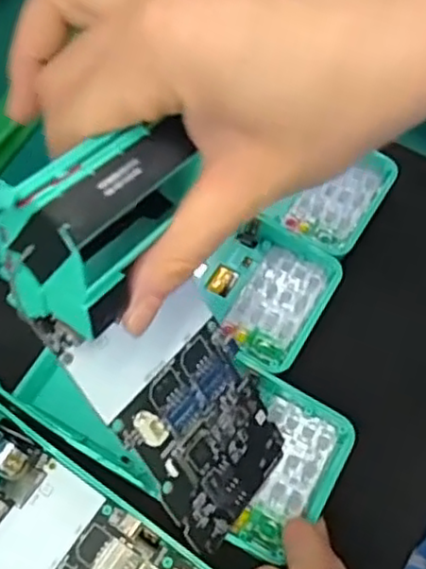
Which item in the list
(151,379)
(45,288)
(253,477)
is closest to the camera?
(45,288)

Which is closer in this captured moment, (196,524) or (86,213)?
(86,213)

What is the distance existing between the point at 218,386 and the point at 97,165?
12.5cm

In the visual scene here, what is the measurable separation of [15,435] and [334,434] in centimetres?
14.6

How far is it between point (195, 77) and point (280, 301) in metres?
0.18

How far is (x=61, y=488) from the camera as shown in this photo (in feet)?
0.98

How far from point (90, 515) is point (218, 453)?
0.07 metres

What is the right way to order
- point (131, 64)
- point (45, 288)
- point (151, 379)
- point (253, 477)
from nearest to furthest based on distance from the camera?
point (131, 64)
point (45, 288)
point (151, 379)
point (253, 477)

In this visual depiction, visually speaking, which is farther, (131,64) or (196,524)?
(196,524)

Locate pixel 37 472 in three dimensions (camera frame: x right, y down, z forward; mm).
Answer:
(-81, 86, 303)

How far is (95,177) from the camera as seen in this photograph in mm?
188

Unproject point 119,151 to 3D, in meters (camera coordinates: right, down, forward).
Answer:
(-0.028, -0.039, 0.195)

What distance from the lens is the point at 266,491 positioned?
0.30m

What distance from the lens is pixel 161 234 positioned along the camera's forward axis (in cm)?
21.4

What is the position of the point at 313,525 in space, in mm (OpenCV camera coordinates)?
(43, 103, 282)

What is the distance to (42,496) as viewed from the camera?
298 mm

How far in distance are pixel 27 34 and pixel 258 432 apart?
0.616ft

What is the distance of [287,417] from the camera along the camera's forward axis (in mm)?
316

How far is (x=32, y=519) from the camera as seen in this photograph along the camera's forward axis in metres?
0.29

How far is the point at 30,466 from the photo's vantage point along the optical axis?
304 millimetres

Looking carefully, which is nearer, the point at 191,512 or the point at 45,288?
the point at 45,288

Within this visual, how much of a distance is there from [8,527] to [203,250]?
6.60 inches

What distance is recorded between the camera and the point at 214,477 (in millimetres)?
276
